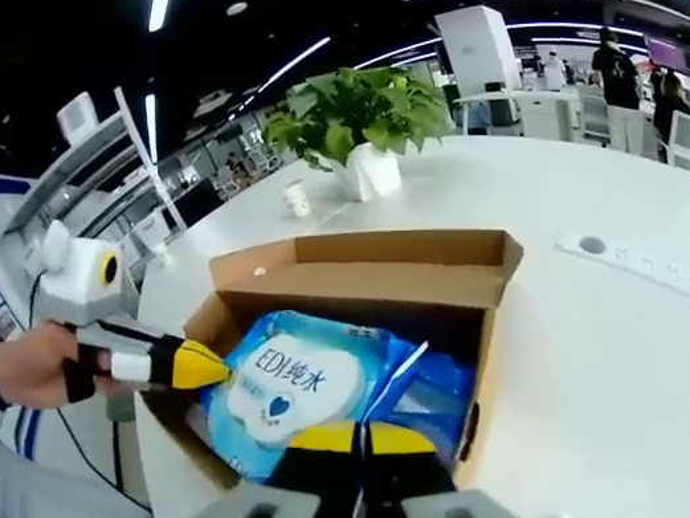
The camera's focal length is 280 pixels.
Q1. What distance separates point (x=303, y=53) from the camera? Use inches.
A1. 175.0 in

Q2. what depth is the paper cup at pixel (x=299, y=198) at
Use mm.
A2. 668 mm

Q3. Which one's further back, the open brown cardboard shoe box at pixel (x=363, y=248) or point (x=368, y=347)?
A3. the open brown cardboard shoe box at pixel (x=363, y=248)

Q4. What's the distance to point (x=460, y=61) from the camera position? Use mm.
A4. 3874 mm

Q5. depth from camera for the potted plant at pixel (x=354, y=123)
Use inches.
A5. 19.1 in

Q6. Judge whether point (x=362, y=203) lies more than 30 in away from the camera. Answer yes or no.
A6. no

